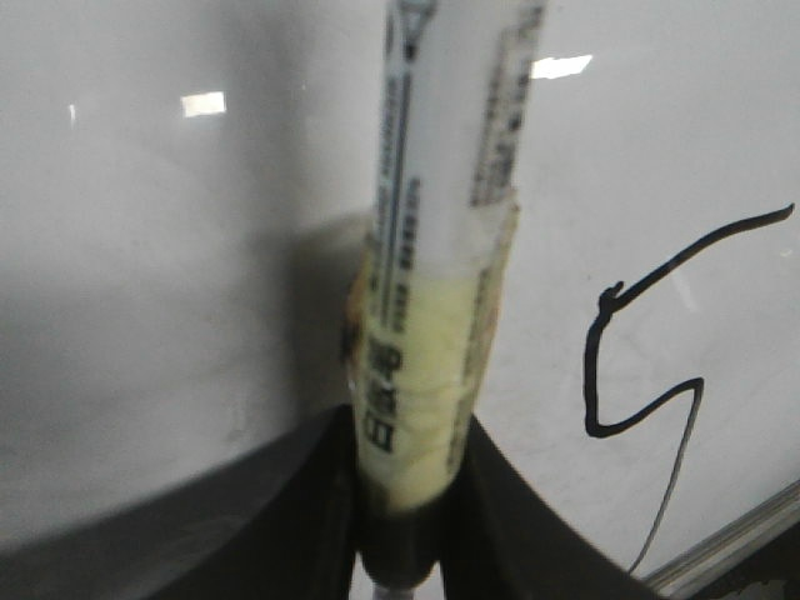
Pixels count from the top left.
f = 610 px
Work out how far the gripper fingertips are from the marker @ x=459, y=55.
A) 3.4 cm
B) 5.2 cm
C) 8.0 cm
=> C)
